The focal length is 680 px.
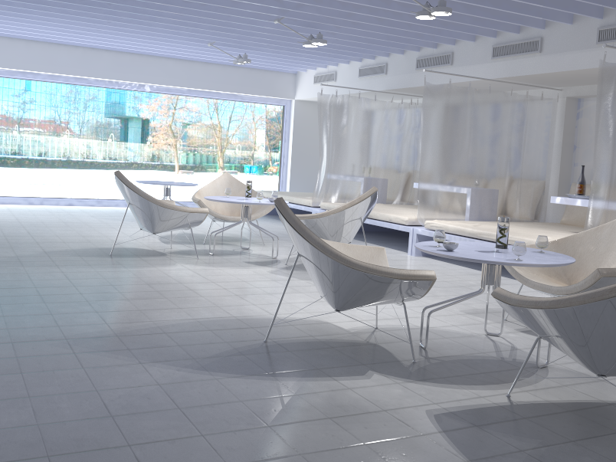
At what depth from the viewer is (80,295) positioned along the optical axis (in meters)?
4.35

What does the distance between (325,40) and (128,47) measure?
13.3 ft

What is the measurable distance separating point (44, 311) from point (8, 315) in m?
0.21

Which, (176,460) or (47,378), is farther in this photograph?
(47,378)

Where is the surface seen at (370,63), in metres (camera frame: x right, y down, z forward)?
(0.91, -2.45, 9.87)

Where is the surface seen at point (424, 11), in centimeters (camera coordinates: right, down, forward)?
(99, -186, 573)

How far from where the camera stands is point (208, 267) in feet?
18.9

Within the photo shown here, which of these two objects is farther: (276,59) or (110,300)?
(276,59)

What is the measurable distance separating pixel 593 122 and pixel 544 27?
152 cm

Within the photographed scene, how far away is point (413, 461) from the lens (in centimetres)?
226

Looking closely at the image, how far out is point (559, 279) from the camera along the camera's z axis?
14.6ft

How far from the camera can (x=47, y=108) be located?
11705mm

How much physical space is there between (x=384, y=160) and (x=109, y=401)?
24.6 feet

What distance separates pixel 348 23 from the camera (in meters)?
7.51

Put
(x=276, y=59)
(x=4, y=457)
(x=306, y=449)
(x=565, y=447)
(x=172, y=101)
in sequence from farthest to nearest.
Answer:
(x=172, y=101), (x=276, y=59), (x=565, y=447), (x=306, y=449), (x=4, y=457)

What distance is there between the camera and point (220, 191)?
303 inches

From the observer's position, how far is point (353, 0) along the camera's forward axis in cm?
632

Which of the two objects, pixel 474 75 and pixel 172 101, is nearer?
pixel 474 75

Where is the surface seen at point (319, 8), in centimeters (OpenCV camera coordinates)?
(12, -230, 693)

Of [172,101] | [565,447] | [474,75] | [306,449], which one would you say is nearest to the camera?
[306,449]

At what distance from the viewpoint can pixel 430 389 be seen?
299cm

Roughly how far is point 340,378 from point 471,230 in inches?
151

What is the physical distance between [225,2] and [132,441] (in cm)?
547
